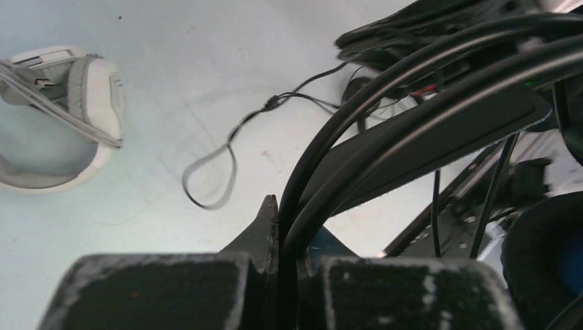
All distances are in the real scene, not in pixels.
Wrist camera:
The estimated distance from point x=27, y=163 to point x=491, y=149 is 833 mm.
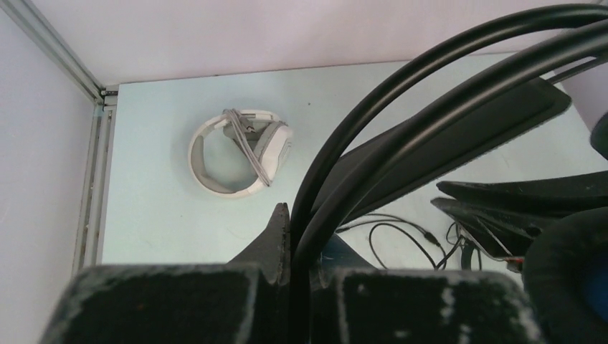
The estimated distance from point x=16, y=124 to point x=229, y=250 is 410 mm.
